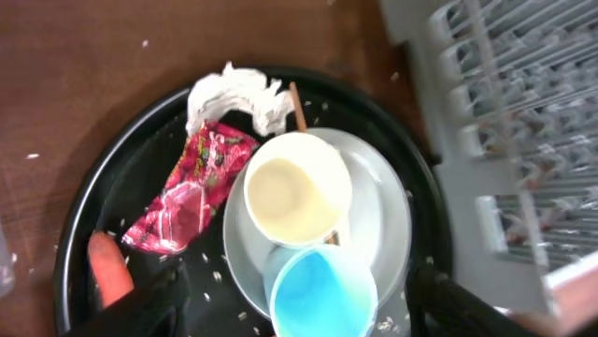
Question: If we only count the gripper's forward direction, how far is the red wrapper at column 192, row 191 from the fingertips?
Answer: 15.5 cm.

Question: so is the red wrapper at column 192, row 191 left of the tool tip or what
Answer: Yes.

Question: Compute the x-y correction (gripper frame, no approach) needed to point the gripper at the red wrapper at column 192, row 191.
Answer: Left: 9.3 cm and down: 6.0 cm.

